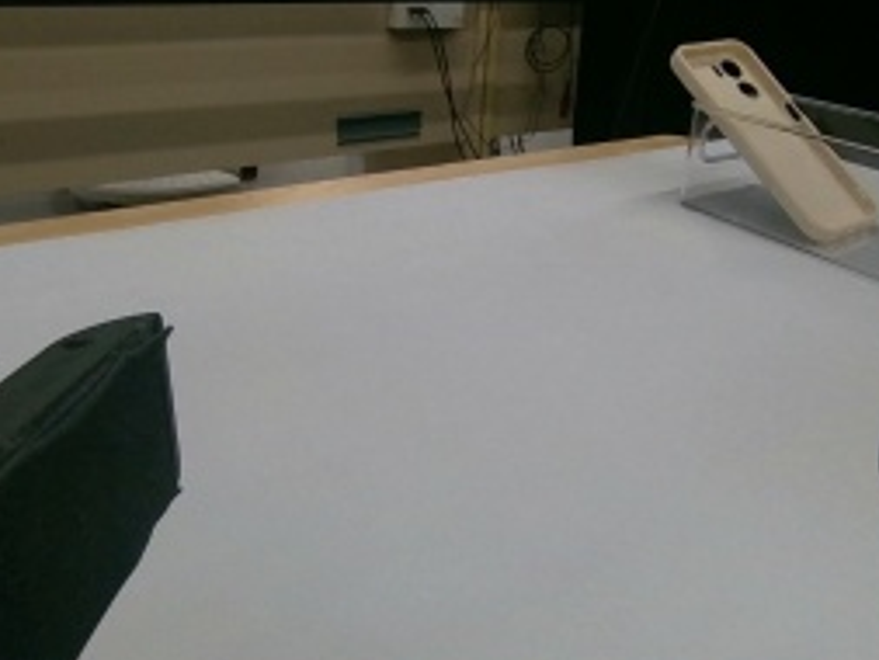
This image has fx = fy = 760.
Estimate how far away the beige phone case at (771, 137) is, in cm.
53.5
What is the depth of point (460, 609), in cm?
20.9
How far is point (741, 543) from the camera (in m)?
0.24
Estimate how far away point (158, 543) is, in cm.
22.6
